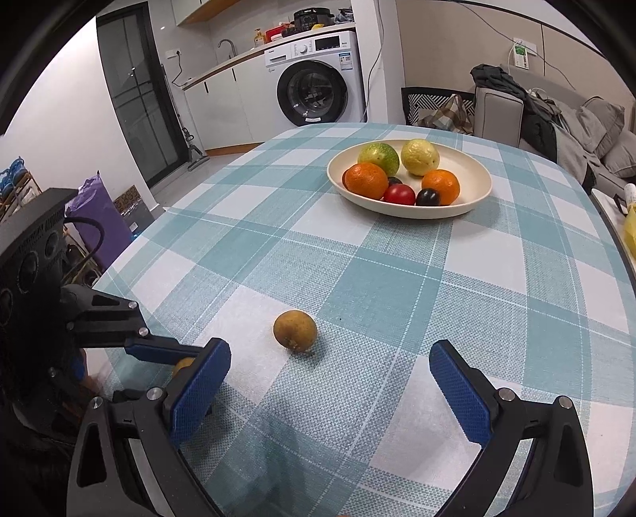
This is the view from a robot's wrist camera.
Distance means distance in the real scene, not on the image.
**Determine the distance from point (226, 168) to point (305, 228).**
roughly 27.0 centimeters

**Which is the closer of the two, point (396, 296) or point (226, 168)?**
point (396, 296)

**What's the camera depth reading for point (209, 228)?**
roughly 24.9 centimeters

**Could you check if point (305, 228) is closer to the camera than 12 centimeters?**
nope

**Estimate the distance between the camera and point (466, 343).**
roughly 12.3 centimeters

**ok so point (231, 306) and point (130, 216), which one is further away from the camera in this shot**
point (130, 216)

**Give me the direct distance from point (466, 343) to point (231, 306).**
roughly 16.2 centimeters

